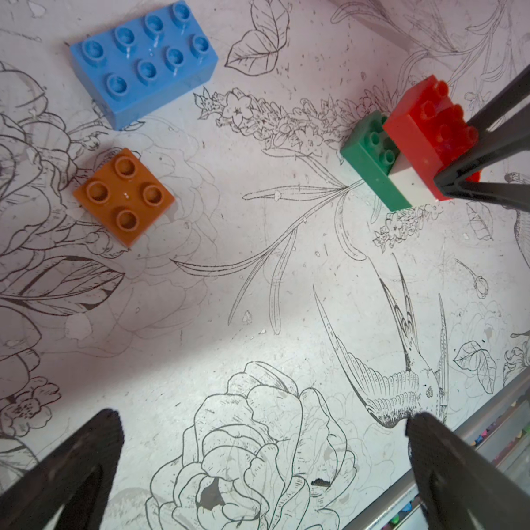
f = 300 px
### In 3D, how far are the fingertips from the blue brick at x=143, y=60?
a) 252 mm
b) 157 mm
b)

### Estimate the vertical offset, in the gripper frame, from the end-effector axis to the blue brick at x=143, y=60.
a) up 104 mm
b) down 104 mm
a)

